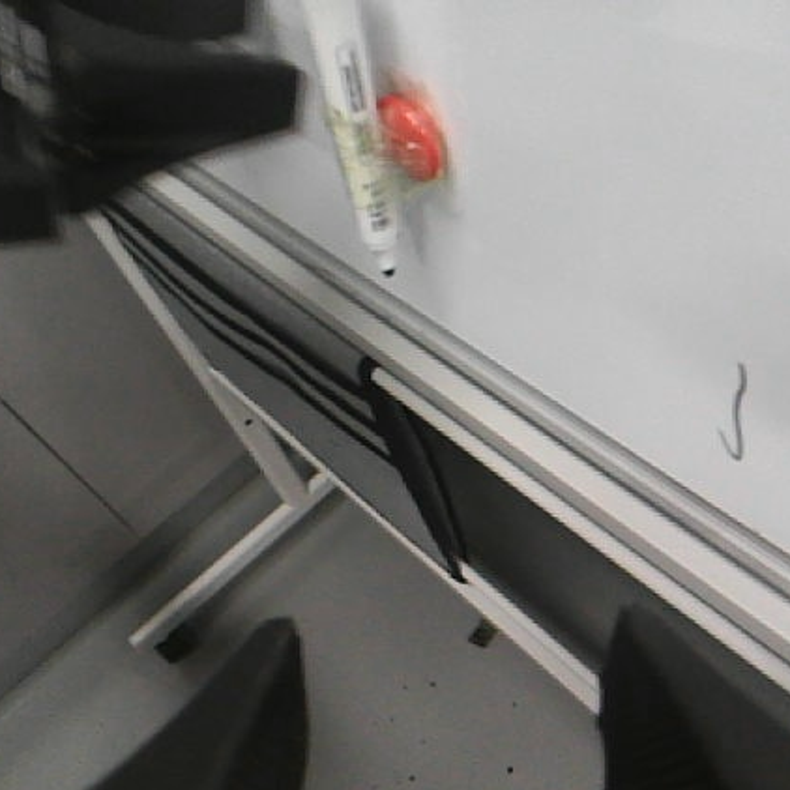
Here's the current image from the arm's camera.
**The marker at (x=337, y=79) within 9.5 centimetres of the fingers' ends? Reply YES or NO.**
NO

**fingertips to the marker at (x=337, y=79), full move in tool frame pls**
left by 3.4 centimetres, up by 7.2 centimetres, forward by 18.7 centimetres

